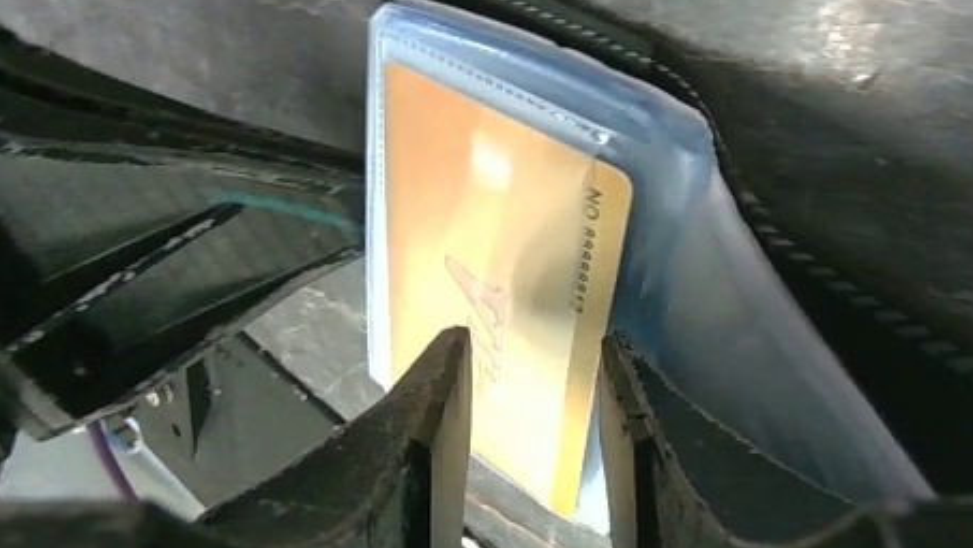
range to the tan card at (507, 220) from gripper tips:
0.024 m
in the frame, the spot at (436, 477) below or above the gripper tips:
below
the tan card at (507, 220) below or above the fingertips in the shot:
above
